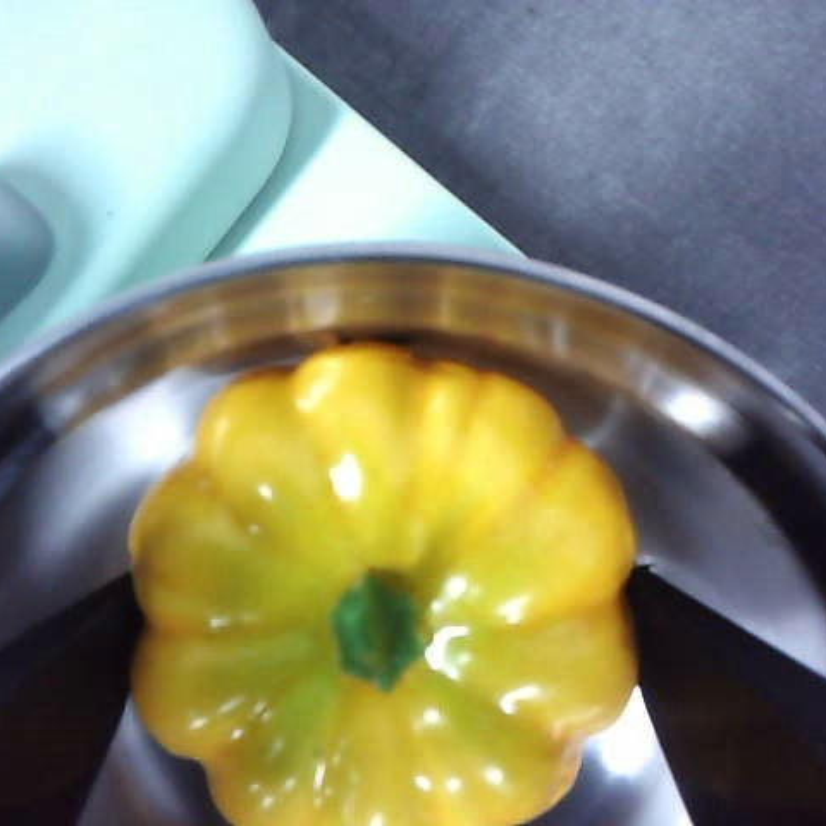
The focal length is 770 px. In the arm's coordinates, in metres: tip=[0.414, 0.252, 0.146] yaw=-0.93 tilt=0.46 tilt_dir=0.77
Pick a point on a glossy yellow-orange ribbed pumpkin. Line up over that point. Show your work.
Glossy yellow-orange ribbed pumpkin: at (386, 663)
Spot straight below the gripper: (388, 596)
Gap right in the picture ≈ 0.001 m
Gap up in the picture ≈ -0.002 m
Picture right, in the arm's axes = (cos(yaw), sin(yaw)) = (cos(-0.93), sin(-0.93)) = (0.598, -0.802)
Picture up, in the arm's axes = (-sin(yaw), cos(yaw)) = (0.802, 0.598)
Move = gap right × picture right + gap up × picture up = 0.001 × (0.598, -0.802) + (-0.002) × (0.802, 0.598) = (-0.001, -0.002) m
Target = tip + move = (0.414, 0.252) + (-0.001, -0.002) = (0.413, 0.250) m
Distance to move = √((-0.001)² + (-0.002)²) = 0.002 m
Lined up already (within 0.02 m)? 0.002 < 0.02, so yes
